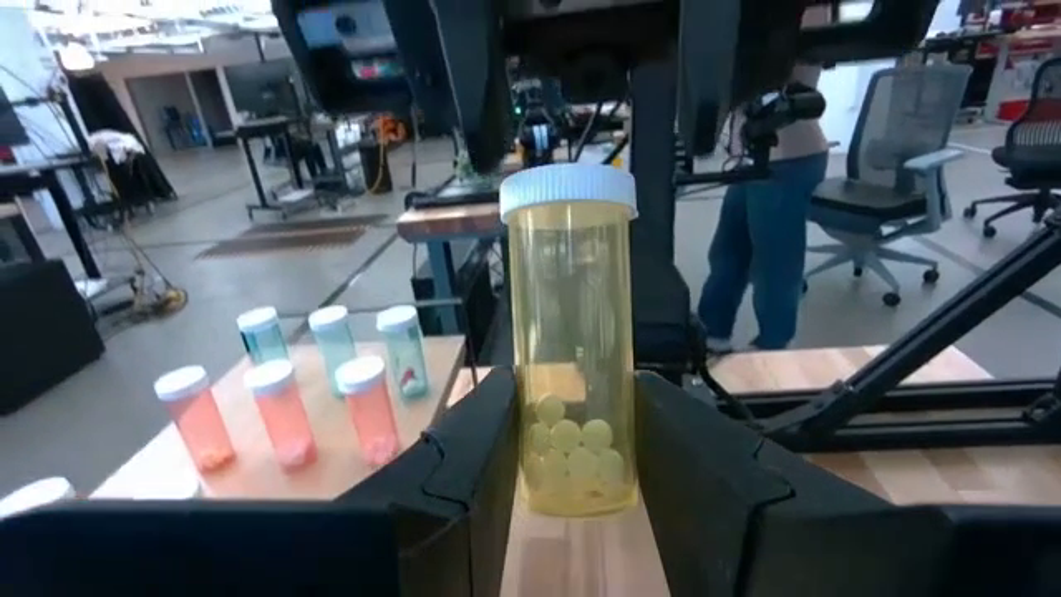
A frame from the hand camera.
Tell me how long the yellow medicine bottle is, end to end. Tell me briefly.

63 mm, roughly.

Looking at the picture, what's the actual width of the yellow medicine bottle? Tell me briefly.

22 mm or so.

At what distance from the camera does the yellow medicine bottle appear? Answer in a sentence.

The camera is 96 mm from the yellow medicine bottle.

